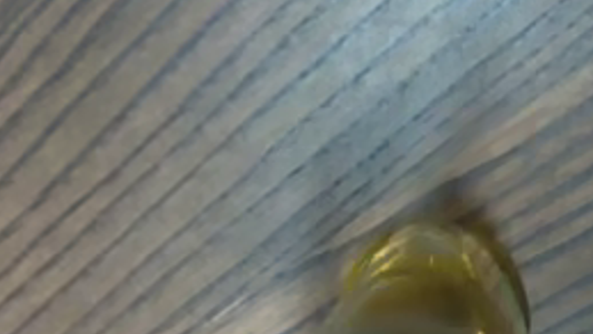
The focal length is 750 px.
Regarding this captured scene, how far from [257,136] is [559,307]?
3.40 inches

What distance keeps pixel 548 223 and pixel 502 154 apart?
0.020m

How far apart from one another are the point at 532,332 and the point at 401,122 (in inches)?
2.42

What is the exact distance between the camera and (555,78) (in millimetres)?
171

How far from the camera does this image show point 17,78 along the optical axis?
0.671 feet

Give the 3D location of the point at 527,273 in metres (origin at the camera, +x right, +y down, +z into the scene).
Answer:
(0.057, 0.026, 0.176)

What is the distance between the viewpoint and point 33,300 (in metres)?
0.209

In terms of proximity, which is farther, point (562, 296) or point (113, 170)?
point (113, 170)

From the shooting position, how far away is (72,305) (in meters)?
0.206

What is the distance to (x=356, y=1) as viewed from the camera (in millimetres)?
182

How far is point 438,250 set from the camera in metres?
0.179

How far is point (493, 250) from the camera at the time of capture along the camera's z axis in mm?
178

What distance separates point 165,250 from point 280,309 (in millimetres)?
34

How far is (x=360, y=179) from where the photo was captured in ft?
0.605

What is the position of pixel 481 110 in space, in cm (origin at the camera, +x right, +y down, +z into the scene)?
(4.5, -1.3, 17.6)

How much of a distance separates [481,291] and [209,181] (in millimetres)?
74

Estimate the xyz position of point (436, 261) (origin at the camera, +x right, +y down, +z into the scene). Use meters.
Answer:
(0.034, 0.023, 0.178)

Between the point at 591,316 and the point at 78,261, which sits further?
the point at 78,261

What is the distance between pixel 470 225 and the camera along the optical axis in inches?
7.03

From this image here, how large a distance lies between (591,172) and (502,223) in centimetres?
2.4

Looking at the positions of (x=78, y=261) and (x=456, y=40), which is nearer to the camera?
(x=456, y=40)
